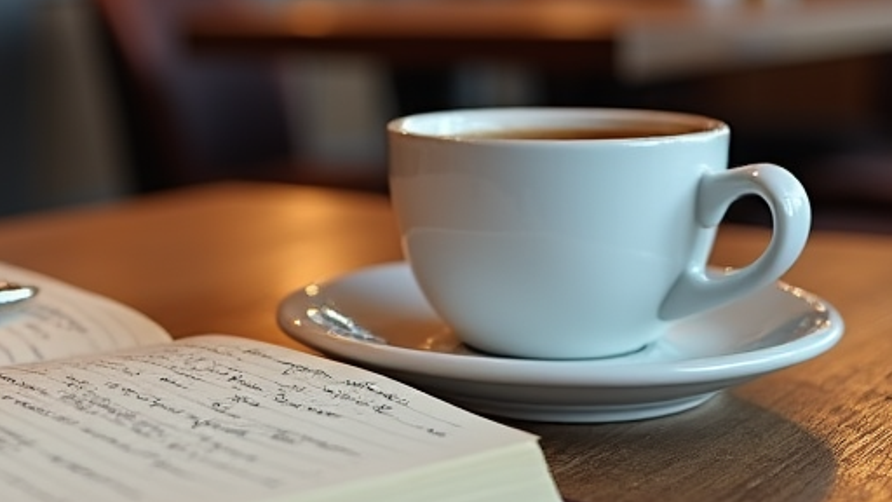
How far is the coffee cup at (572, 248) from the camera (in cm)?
57.9
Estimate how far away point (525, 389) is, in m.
0.57
